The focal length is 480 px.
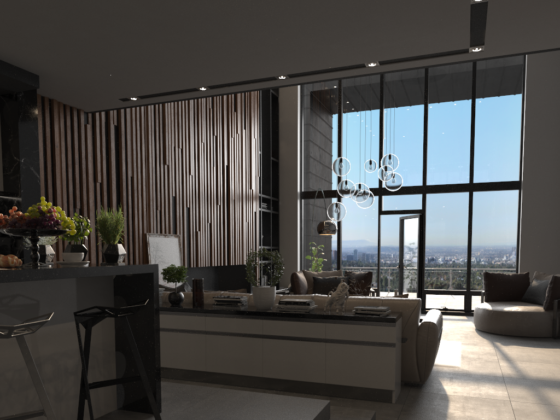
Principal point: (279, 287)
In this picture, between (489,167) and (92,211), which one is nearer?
(92,211)

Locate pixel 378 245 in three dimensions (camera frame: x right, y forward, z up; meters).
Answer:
(2.01, 9.80, 0.87)

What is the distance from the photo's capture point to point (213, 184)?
288 inches

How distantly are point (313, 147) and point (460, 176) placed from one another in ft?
10.1

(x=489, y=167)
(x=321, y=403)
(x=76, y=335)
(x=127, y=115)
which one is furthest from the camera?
(x=489, y=167)

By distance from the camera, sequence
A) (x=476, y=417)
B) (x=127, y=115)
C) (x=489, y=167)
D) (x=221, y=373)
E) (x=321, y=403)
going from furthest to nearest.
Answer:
(x=489, y=167)
(x=127, y=115)
(x=221, y=373)
(x=476, y=417)
(x=321, y=403)

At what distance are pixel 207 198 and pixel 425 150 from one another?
15.4 ft

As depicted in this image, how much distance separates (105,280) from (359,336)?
6.68ft

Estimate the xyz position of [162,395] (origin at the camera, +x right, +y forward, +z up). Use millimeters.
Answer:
(-808, 3296, -738)

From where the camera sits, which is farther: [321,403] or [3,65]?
[3,65]

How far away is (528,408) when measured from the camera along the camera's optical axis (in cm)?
373

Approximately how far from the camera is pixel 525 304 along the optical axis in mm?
7422

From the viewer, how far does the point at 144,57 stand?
3.50m

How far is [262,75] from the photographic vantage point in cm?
386

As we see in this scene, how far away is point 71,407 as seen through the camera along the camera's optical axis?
8.70 ft

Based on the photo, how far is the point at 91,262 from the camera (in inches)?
195

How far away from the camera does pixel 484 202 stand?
912 centimetres

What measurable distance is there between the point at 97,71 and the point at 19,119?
0.81 meters

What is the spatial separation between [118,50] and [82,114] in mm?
1638

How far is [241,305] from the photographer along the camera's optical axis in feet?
14.6

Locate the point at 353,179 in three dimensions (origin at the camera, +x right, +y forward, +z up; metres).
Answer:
(1.52, 9.99, 2.26)

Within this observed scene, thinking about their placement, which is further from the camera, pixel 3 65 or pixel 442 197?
pixel 442 197

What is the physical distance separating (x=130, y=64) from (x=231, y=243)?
171 inches
